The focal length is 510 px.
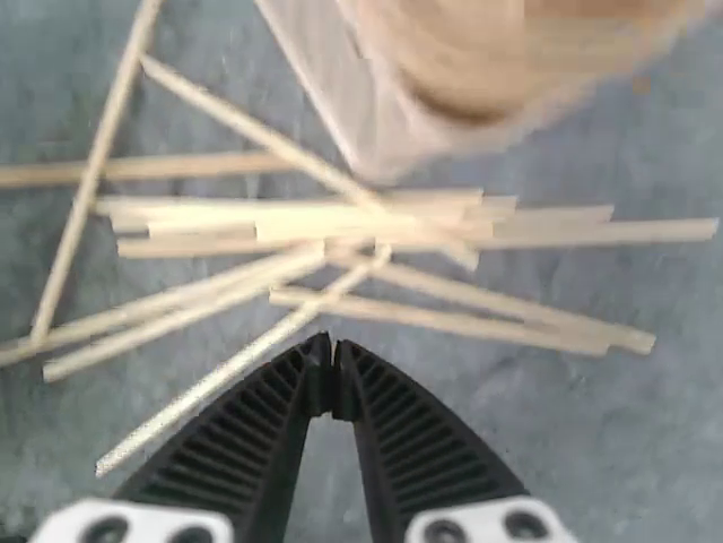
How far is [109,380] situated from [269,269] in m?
0.10

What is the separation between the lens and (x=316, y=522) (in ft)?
0.93

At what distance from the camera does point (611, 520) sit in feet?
0.99

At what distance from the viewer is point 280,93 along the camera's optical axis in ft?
0.87

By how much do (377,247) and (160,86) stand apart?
0.14m

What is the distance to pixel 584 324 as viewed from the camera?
0.953 ft

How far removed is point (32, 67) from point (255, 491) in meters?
0.26

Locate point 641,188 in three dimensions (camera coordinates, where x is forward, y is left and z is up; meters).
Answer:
(0.289, -0.160, 0.043)

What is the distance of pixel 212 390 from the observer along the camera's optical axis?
0.27m

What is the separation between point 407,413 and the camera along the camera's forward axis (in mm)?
101

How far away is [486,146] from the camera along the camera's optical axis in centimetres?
27.7

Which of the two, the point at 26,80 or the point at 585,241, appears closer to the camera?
the point at 26,80

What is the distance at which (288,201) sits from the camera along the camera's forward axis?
0.881ft

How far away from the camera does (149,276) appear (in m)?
0.27

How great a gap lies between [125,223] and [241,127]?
76mm

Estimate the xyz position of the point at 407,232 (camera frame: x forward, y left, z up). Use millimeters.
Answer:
(273, -27, 18)

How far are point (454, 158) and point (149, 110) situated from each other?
15.9 centimetres

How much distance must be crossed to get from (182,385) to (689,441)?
294 millimetres

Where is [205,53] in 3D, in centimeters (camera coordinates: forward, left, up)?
(26.0, 7.6, 10.7)
